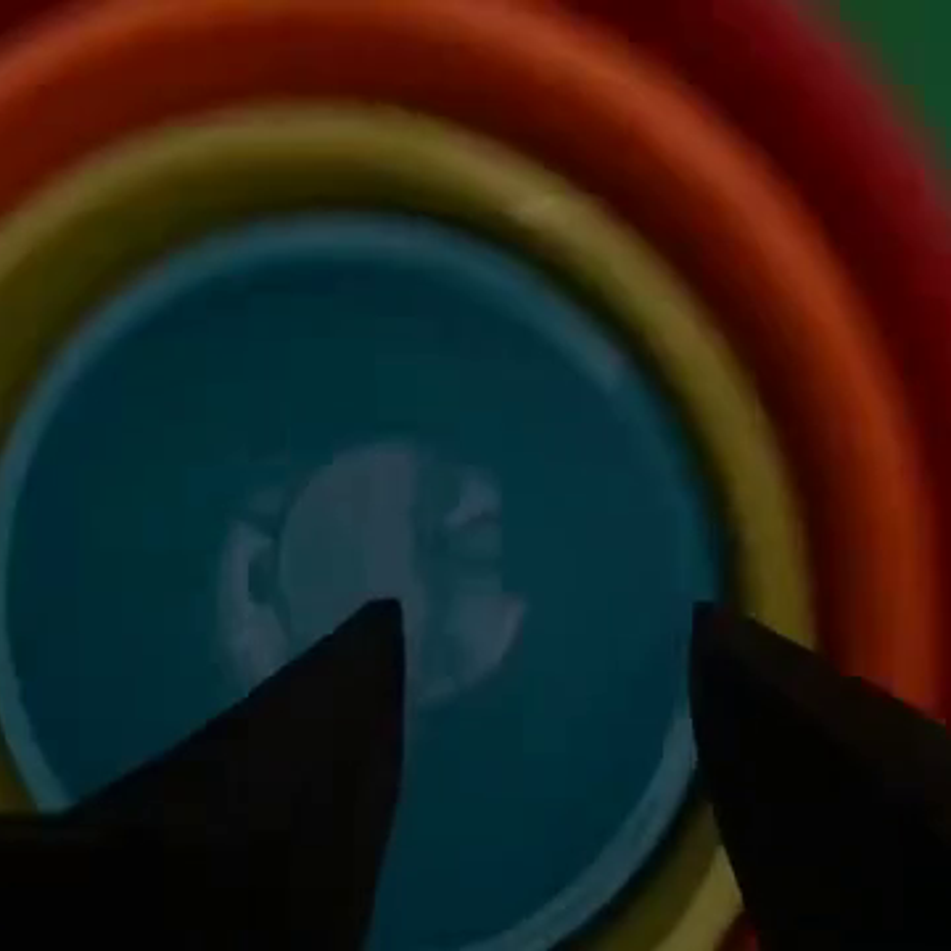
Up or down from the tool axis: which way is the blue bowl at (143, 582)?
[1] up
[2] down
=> [2] down
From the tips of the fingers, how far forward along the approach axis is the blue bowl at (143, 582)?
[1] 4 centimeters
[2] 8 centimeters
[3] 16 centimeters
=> [2] 8 centimeters
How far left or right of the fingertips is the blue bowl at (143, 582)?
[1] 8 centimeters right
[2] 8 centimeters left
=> [2] 8 centimeters left
